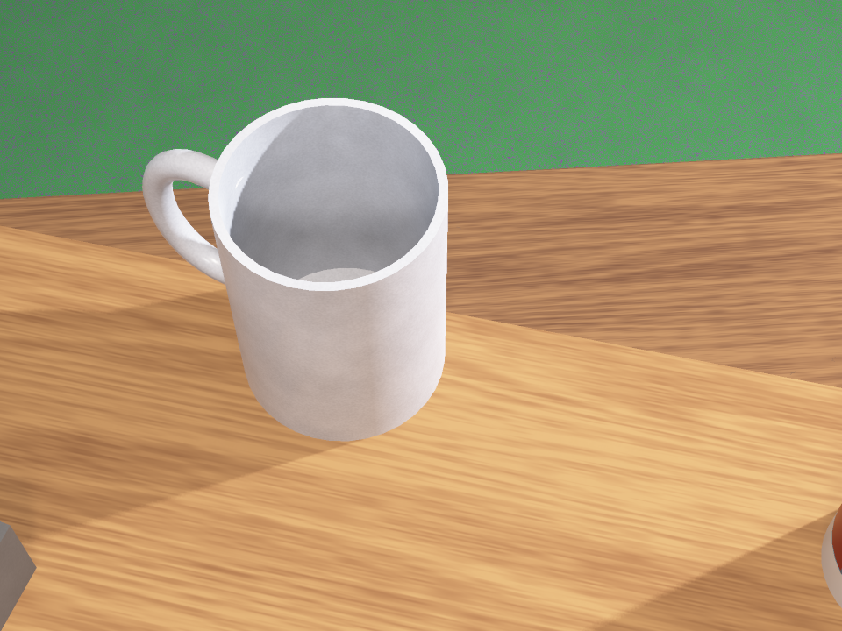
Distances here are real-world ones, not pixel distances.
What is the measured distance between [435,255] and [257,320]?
2.33 inches

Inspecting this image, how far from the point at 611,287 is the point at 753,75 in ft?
3.74

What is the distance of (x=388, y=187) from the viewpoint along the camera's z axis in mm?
474

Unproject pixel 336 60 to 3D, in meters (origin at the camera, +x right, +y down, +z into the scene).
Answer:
(-0.096, -0.289, 1.606)

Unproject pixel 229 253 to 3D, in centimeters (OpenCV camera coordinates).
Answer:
(-5.6, -1.8, 41.8)

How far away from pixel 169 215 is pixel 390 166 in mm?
79

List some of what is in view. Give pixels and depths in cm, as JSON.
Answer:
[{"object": "mug", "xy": [324, 226], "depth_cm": 50.0}]

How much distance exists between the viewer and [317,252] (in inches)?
20.20

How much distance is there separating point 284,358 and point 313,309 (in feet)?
0.12

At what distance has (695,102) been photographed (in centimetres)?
157.3

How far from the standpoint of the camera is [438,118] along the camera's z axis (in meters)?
1.56

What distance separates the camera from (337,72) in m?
1.60

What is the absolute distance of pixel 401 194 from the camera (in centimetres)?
47.3

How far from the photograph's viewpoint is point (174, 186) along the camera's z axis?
1514 mm

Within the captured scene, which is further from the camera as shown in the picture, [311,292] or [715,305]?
[715,305]

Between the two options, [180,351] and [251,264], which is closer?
[251,264]

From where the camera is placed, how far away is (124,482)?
483mm

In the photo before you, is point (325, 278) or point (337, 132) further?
point (325, 278)
